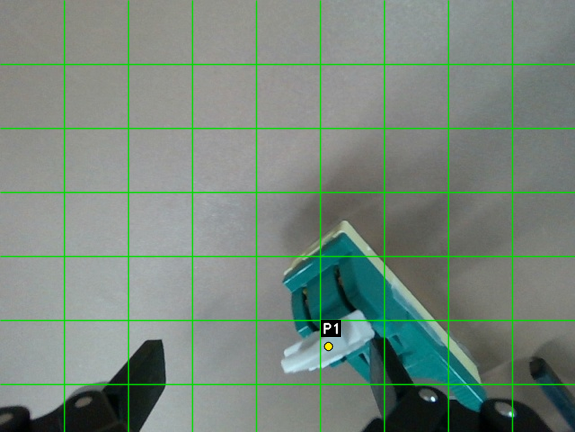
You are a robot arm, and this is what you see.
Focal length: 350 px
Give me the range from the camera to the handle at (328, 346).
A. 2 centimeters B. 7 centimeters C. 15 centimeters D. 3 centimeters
C.
